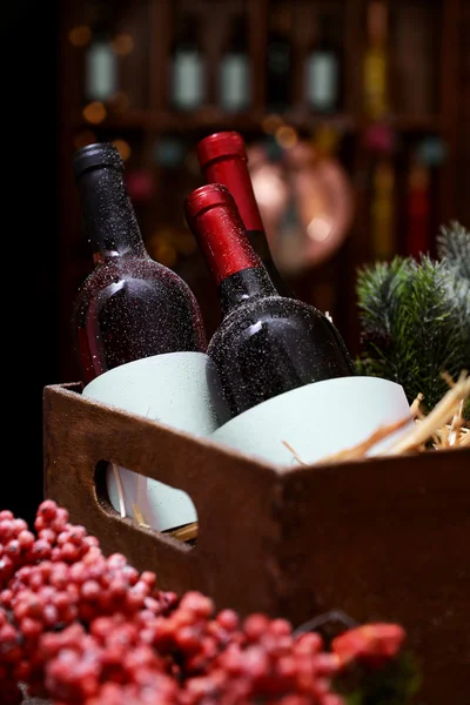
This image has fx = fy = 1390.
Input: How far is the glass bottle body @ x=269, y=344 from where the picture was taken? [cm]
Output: It's 79 centimetres away.
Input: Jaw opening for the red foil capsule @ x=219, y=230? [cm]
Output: 3 centimetres
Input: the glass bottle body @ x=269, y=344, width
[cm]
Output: Just about 7 centimetres.
